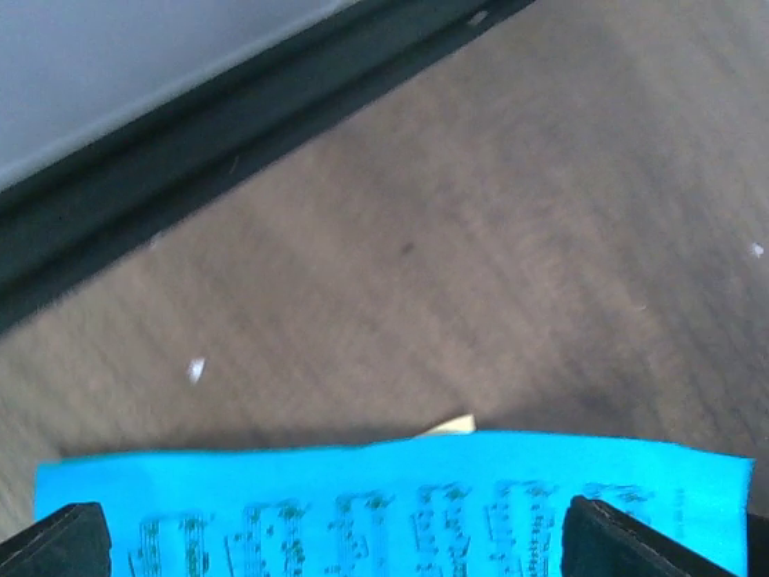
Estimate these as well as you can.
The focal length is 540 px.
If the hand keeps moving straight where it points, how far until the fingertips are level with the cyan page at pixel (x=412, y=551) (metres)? 0.108 metres.
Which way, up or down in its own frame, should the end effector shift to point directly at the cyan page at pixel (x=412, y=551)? Down.
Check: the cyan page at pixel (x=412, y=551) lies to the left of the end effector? No.
